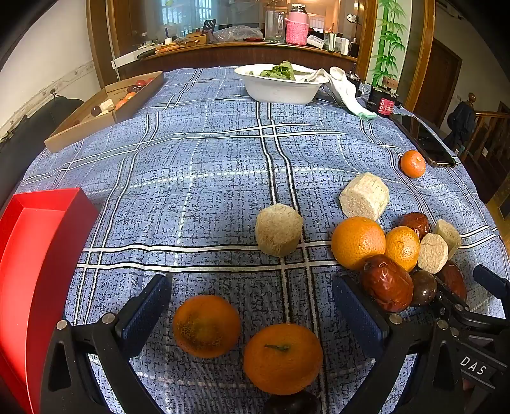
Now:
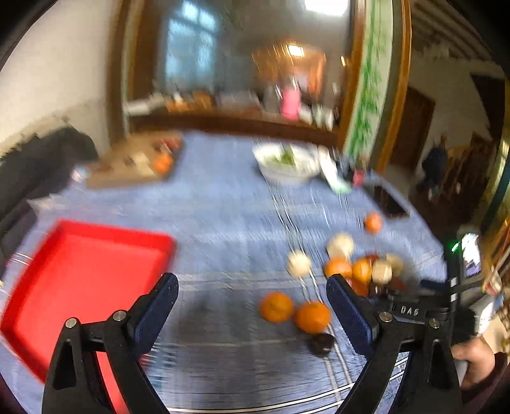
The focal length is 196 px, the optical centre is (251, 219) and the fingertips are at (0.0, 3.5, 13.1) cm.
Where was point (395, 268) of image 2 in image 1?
[450, 245]
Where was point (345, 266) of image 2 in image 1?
[373, 234]
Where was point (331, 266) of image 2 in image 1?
[348, 233]
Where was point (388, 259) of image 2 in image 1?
[440, 227]
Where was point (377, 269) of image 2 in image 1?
[428, 246]
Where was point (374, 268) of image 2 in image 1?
[423, 245]
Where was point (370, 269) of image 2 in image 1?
[418, 247]
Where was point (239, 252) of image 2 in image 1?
[177, 206]
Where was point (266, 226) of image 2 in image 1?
[236, 163]
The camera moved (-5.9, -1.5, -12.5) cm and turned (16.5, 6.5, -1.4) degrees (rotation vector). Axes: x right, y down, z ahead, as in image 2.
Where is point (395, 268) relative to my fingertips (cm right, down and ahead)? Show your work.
Same point in image 1: (450, 245)
Lens distortion: too large to triangulate
Depth by eye ≈ 23.4 cm
Right of the camera ≈ 22.0 cm
Down from the camera ≈ 7.5 cm
Offset = (right, down, depth) − fingertips = (22.0, 7.5, 23.4) − (0.0, 3.5, 13.1) = (22.0, 4.0, 10.3) cm
Between the fingers? no
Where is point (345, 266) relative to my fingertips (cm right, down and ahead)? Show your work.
Same point in image 1: (373, 234)
Lens distortion: significant, but it mostly cancels in the depth
With the camera's turn undone = (373, 234) rotated by (-16.5, -6.5, 1.4) degrees = (350, 294)
Shift in y = 294 − 266 = 28 px
Pixels from centre = 294 − 219 = 75 px
Depth = (focal length × move down − pixels from centre × move ahead) / shift = (196 × (-1.5) − 75 × (-12.5)) / 28 = (-294 − (-937.5)) / 28 = 643.5 / 28 = 23.0 cm
Right of the camera ≈ 12.1 cm
Down from the camera ≈ 6.1 cm
Offset = (right, down, depth) − fingertips = (12.1, 6.1, 23.0) − (0.0, 3.5, 13.1) = (12.1, 2.6, 9.9) cm
Between the fingers? no
